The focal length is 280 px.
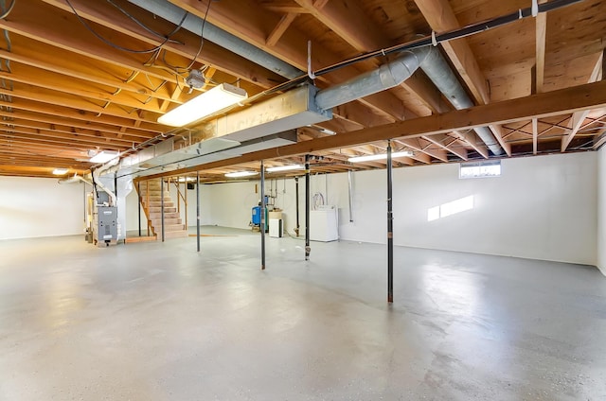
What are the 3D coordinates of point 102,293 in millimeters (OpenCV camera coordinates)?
(-2735, 1274, 3877)

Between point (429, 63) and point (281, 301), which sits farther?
point (281, 301)

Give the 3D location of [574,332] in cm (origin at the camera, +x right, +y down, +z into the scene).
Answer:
(260, 127, 272)

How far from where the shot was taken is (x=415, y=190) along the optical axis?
7.55 meters

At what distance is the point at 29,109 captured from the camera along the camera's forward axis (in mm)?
3080

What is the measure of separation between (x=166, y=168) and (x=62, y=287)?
3380mm

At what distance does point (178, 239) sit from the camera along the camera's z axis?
9.20 m

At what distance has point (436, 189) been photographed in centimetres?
719

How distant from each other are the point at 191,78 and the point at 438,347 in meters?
2.98

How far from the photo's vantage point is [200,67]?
255 cm

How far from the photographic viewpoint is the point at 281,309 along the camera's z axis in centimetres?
328

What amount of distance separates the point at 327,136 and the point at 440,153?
3573 mm

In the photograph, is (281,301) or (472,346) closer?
(472,346)

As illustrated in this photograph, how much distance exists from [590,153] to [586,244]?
1.73 m

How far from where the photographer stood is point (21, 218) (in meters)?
9.86

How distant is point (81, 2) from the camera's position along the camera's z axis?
1518 mm

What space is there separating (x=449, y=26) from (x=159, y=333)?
3.37 meters

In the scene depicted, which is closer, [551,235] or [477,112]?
[477,112]

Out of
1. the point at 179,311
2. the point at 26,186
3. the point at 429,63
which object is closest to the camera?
the point at 429,63

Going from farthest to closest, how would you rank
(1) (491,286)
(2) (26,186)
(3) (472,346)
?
(2) (26,186)
(1) (491,286)
(3) (472,346)

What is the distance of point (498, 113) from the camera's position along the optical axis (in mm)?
2688

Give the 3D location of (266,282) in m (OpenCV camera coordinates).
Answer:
(-0.56, 1.26, 4.36)

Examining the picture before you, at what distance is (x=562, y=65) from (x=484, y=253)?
16.3ft
